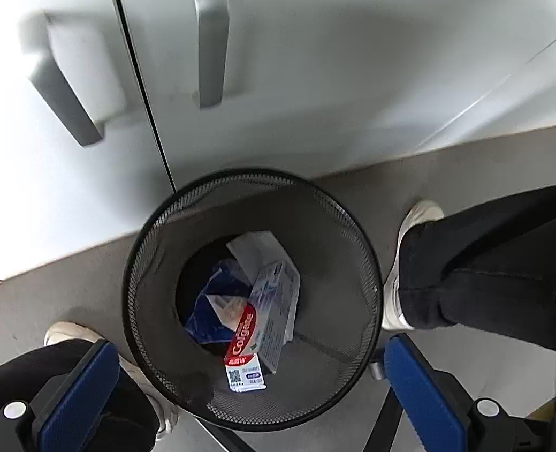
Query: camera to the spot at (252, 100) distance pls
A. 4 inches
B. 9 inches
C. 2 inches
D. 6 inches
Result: B.
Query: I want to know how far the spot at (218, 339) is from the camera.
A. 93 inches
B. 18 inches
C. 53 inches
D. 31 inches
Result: B.
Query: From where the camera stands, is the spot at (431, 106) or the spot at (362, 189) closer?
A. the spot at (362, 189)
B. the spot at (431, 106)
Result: B.
